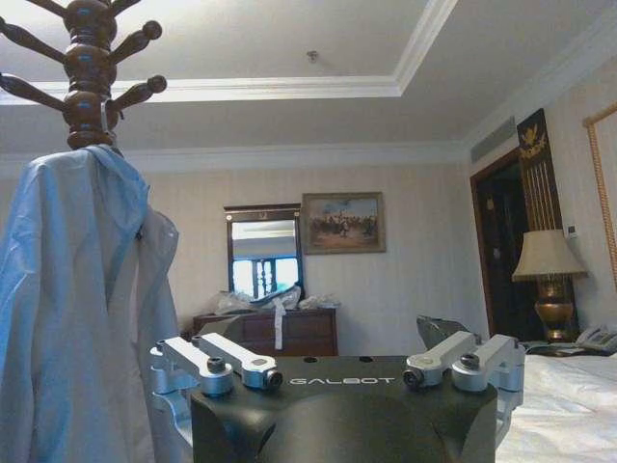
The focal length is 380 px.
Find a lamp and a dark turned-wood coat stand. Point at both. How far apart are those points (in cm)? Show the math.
Lamp: pixel (547, 260), depth ≈ 241.3 cm
Dark turned-wood coat stand: pixel (91, 113), depth ≈ 66.7 cm
Difference across the image ≈ 193.8 cm
Depth difference = 241.3 - 66.7 = 174.6 cm
Total distance = √(difference across the image² + depth difference²) = √(193.8² + 174.6²) = 260.9 cm
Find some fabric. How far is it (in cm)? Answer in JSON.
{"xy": [564, 423], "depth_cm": 101.1}
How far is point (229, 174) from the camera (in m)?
3.82
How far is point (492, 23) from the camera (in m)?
2.24
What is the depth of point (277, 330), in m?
3.09
